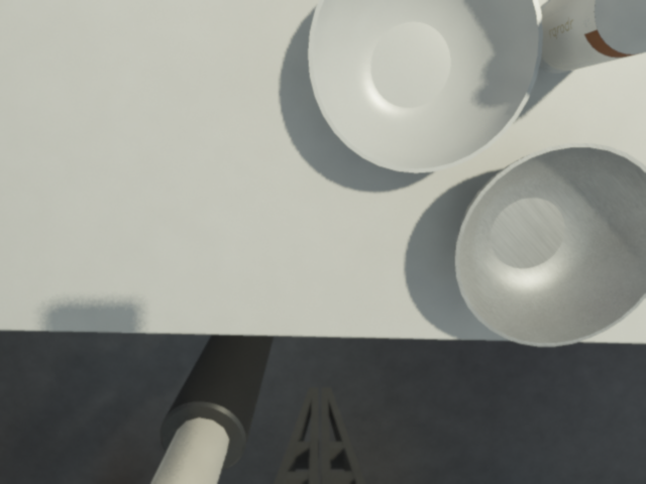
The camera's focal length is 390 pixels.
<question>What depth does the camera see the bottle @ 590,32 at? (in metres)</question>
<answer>The depth is 0.246 metres.</answer>
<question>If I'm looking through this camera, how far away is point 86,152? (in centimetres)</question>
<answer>34.6 centimetres or so.</answer>
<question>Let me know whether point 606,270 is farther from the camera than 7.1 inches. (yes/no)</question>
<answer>yes</answer>
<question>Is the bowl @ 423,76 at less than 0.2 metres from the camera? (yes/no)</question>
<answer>no</answer>
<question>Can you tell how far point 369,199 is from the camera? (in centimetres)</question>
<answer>It's roughly 35.5 centimetres from the lens.</answer>
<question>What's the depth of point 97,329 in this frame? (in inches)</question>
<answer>15.5 inches, roughly.</answer>
